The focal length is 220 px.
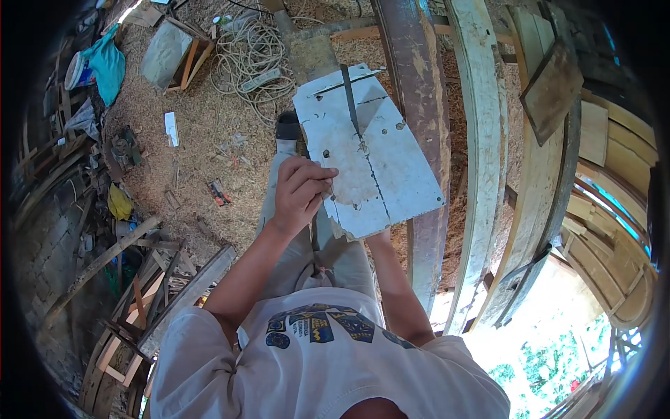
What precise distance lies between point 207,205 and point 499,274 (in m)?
1.764

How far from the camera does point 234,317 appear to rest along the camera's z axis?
0.337 m

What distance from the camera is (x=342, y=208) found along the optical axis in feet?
1.094

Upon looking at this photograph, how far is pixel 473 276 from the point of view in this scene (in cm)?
77.5

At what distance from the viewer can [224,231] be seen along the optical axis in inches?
54.10

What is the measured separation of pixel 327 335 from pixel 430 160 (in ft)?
1.474

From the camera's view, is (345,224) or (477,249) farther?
(477,249)

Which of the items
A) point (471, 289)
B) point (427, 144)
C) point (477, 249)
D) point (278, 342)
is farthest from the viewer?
point (471, 289)

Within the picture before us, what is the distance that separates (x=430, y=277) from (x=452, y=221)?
481mm

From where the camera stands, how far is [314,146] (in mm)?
365

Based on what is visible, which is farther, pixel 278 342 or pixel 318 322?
pixel 318 322

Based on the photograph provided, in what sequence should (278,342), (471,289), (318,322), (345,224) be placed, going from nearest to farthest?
(278,342) < (318,322) < (345,224) < (471,289)

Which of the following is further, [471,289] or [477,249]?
[471,289]

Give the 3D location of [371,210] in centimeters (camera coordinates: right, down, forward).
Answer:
(5.0, -0.8, 32.3)

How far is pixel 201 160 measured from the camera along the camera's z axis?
42.30 inches

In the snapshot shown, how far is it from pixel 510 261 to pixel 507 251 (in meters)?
0.077

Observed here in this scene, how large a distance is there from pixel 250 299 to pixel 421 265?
57.2 centimetres

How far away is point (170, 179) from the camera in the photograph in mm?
1111

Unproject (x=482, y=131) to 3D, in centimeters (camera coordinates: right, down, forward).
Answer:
(39.3, -23.0, 45.2)

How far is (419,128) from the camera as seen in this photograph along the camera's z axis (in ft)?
1.454

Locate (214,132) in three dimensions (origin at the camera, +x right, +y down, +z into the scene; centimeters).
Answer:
(-68.0, -46.1, 97.6)

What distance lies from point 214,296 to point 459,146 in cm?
107.3

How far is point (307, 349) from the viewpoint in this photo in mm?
217
